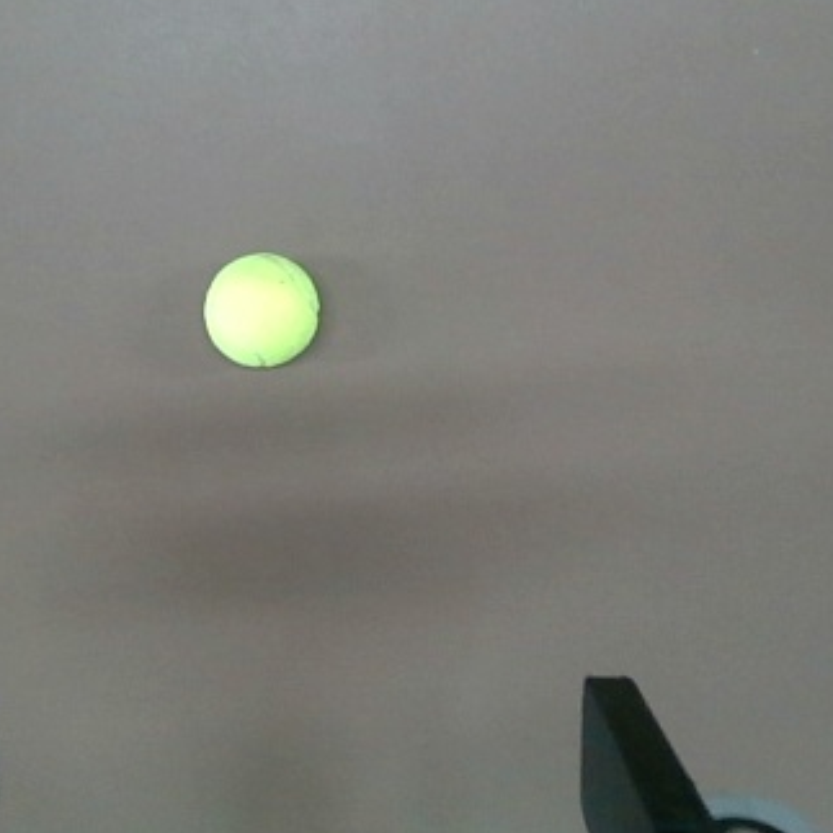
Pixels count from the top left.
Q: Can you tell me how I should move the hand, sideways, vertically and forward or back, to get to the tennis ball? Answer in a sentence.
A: The gripper-frame move from the fingertips to the tennis ball is 0.043 metres to the left, 0.032 metres up and 0.409 metres forward.
